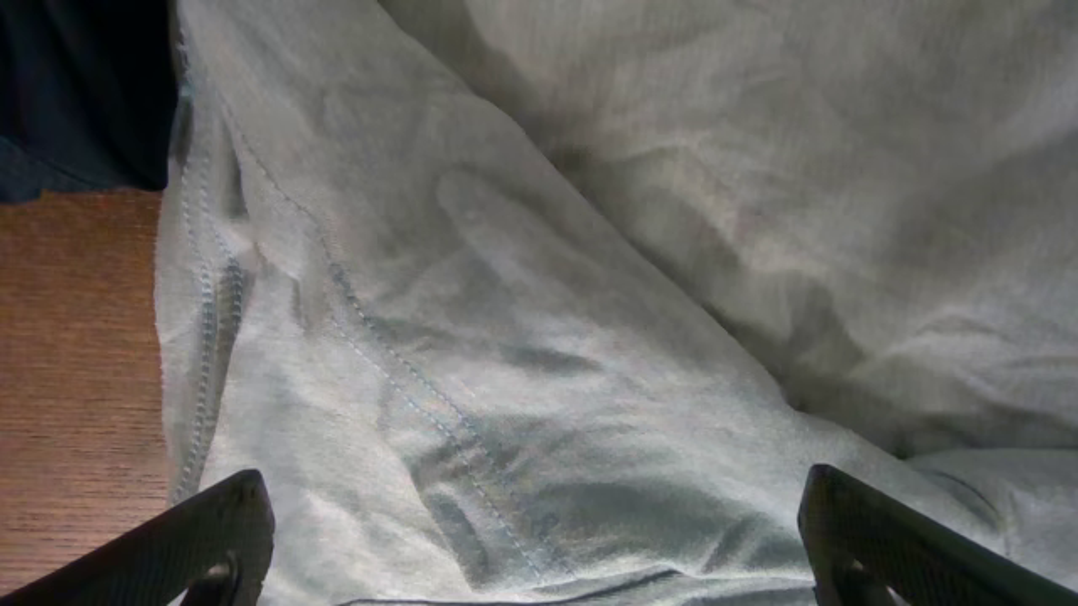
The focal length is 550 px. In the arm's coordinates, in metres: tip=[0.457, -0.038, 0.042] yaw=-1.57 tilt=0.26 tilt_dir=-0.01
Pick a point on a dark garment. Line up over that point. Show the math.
Dark garment: pixel (88, 83)
Spot straight below the gripper: (536, 408)
Offset right in the picture ≈ -0.083 m
Offset up in the picture ≈ 0.072 m
Picture right, in the arm's axes = (cos(yaw), sin(yaw)) = (cos(-1.57), sin(-1.57)) = (0.001, -1.000)
Picture up, in the arm's axes = (-sin(yaw), cos(yaw)) = (1.000, 0.001)
Move = offset right × picture right + offset up × picture up = -0.083 × (0.001, -1.000) + 0.072 × (1.000, 0.001) = (0.072, 0.083) m
Target = tip + move = (0.457, -0.038) + (0.072, 0.083) = (0.529, 0.045) m
Distance to move = √(0.072² + 0.083²) = 0.110 m
Lined up before moving (within 0.02 m)? 0.110 ≥ 0.02, so no
